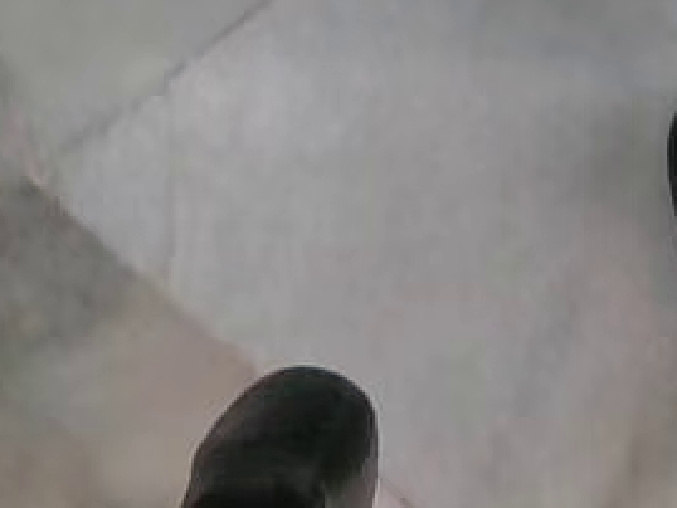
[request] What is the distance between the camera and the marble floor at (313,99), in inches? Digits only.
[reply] 24.0
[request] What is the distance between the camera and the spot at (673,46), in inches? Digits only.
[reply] 21.9
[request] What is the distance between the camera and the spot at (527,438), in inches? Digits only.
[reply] 23.6
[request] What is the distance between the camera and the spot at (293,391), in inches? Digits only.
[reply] 3.8
